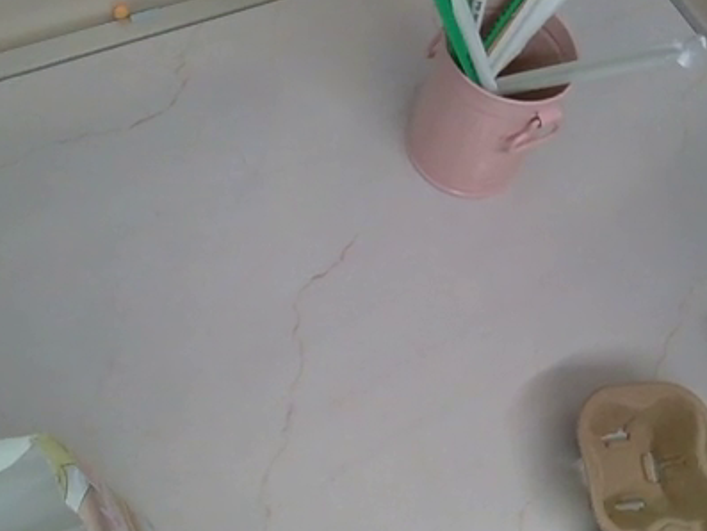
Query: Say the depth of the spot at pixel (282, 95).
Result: 55.5 centimeters
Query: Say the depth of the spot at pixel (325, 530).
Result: 42.1 centimeters
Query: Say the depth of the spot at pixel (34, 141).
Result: 50.6 centimeters
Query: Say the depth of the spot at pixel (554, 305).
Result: 51.2 centimeters
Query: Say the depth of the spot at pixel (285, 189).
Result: 52.0 centimeters
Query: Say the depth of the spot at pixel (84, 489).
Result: 17.4 centimeters
